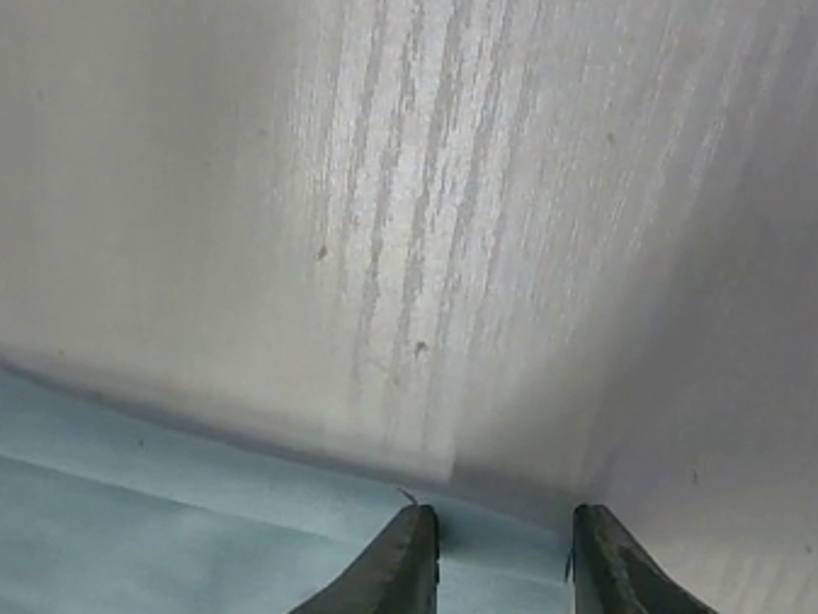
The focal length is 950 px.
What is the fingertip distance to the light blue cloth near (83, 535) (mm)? approx 87 millimetres
